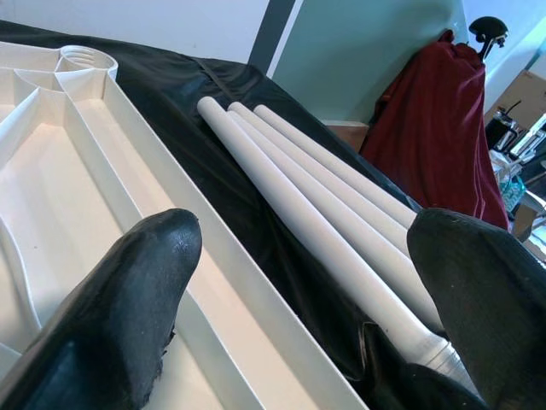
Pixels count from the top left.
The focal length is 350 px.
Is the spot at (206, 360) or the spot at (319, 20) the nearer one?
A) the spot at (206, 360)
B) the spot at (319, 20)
A
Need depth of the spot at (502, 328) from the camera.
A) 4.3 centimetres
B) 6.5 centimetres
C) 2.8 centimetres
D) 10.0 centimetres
B
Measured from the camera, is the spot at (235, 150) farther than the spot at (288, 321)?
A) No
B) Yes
B
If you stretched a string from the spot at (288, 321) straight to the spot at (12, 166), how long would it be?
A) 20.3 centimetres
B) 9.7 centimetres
A
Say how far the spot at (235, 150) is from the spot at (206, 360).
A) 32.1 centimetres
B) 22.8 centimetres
B
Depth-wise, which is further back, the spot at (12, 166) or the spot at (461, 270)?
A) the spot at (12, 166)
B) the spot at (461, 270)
A
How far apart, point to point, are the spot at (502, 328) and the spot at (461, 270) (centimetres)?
1.5 centimetres
